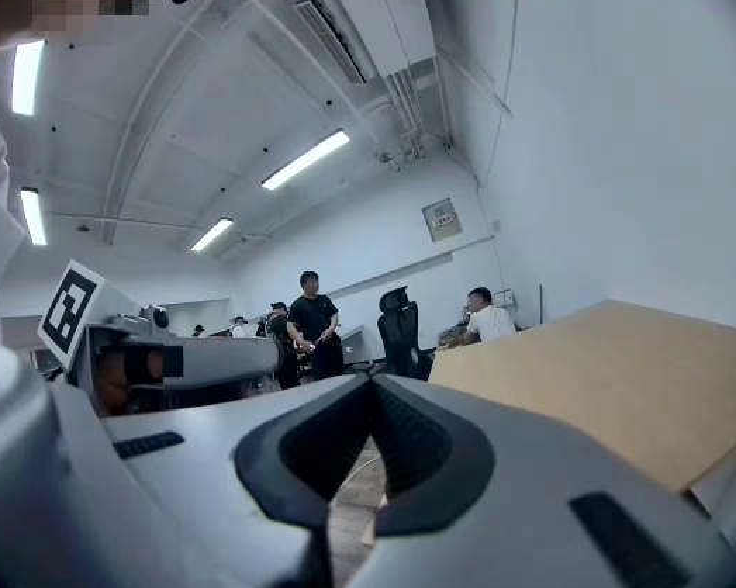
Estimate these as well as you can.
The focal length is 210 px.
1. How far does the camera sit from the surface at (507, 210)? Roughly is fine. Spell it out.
six feet
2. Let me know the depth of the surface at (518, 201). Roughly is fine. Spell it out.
five feet
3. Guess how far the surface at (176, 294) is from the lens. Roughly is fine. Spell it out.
twelve feet
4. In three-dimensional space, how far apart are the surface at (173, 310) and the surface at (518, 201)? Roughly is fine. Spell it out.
twenty-two feet
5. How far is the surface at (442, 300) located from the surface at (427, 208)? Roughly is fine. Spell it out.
five feet
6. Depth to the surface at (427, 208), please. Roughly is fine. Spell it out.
ten feet
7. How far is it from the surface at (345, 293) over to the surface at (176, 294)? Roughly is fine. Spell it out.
twelve feet
